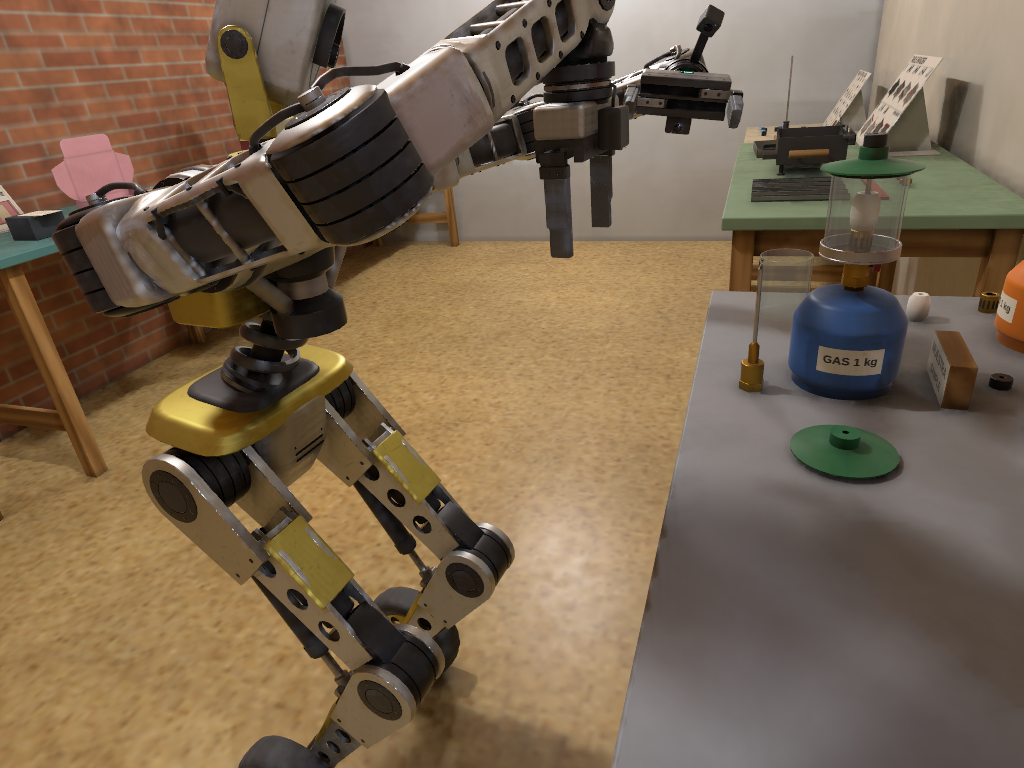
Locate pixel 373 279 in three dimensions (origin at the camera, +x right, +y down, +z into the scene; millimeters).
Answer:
(-880, -664, 4151)

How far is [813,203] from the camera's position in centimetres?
154.5

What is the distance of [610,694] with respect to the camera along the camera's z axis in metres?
1.323

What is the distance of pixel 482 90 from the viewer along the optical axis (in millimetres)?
450

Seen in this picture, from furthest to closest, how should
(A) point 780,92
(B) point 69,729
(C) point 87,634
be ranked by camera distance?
(A) point 780,92 → (C) point 87,634 → (B) point 69,729

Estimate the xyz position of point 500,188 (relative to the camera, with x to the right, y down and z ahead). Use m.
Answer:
(-0.081, -1.369, 4.572)

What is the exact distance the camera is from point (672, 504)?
0.706 metres

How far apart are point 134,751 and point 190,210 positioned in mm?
1288

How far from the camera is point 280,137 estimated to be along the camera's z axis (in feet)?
1.327

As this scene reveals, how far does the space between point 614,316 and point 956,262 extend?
151.7cm

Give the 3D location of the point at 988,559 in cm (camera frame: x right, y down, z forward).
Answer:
(43.4, 16.0, 59.5)

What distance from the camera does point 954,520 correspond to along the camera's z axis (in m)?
0.645

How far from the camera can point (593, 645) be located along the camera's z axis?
143.6 cm

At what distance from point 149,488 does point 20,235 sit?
5.797ft

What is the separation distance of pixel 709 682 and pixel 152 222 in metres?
0.555

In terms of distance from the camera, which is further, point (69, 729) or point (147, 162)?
point (147, 162)

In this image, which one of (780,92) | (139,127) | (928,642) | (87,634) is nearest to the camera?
(928,642)

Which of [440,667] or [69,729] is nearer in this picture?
[440,667]

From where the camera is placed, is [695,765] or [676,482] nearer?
[695,765]

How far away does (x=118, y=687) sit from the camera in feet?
4.746

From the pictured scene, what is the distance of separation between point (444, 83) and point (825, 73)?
400.6 cm

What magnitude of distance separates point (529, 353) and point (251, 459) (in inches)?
80.99

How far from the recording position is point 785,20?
3612 mm
